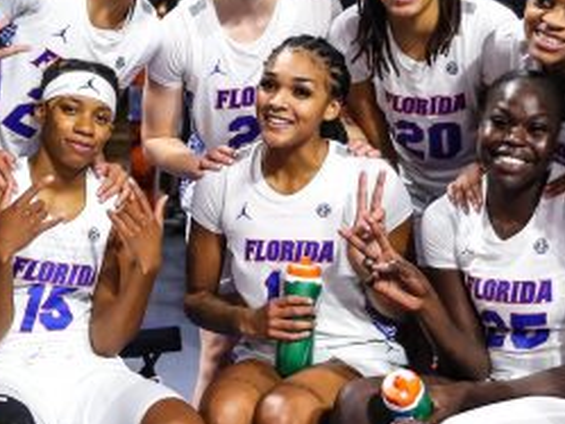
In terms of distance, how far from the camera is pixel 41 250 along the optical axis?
4107 mm

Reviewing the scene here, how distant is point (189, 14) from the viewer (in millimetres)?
4819

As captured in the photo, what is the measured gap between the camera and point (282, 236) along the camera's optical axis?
4234mm

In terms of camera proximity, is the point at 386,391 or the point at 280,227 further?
the point at 280,227

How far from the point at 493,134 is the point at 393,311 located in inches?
21.6

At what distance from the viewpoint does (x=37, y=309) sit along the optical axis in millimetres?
4105

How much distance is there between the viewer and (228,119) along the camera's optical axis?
4820 millimetres

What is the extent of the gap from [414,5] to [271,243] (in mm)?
756

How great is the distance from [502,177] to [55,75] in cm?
121

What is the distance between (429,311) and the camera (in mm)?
3992

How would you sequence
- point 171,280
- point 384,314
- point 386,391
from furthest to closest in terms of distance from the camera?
point 171,280, point 384,314, point 386,391

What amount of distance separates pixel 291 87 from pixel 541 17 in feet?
2.20

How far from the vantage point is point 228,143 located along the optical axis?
4878 mm

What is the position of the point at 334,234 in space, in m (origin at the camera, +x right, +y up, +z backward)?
(0.14, -0.06, -4.25)

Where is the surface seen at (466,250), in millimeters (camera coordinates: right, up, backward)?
(460, -97, -4020)

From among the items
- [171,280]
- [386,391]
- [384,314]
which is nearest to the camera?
[386,391]

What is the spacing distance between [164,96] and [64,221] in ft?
2.75

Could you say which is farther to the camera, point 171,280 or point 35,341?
point 171,280

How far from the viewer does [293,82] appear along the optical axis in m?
4.22

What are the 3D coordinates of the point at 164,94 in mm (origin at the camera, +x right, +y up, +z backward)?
(-358, 358, -4867)

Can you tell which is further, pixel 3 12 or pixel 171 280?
pixel 171 280

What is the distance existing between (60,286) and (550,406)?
129 centimetres

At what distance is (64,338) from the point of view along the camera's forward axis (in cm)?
410
